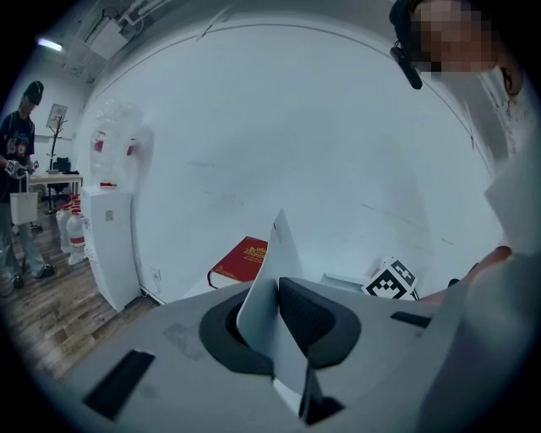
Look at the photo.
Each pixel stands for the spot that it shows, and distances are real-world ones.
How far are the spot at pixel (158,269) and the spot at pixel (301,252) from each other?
857 mm.
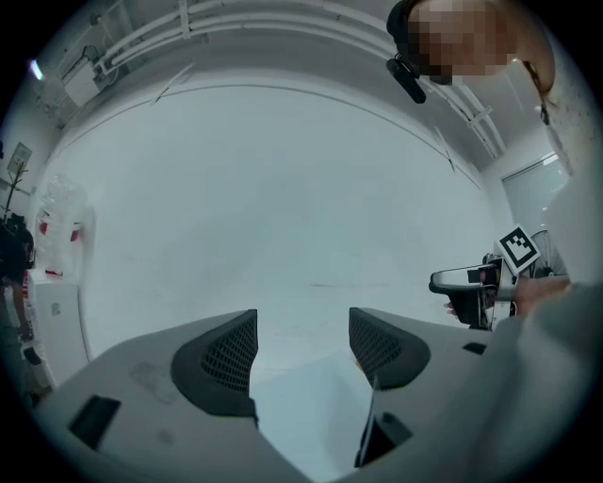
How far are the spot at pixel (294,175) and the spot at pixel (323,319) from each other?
530 mm.
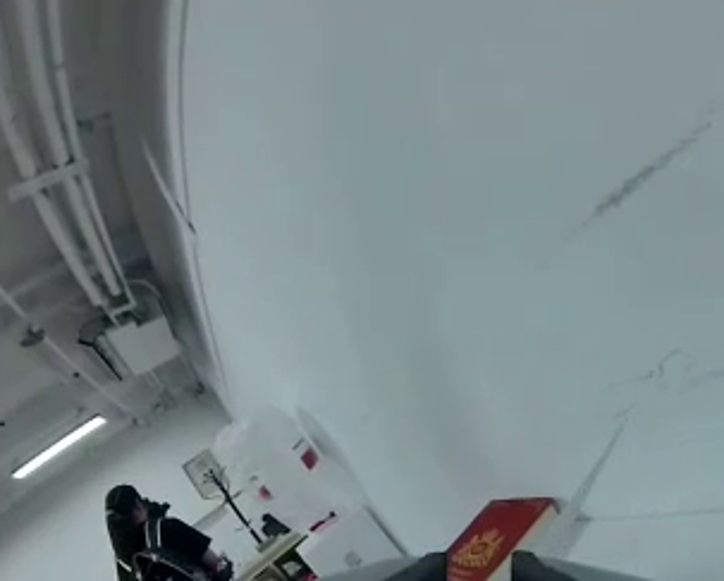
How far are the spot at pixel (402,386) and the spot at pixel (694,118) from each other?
540 mm.
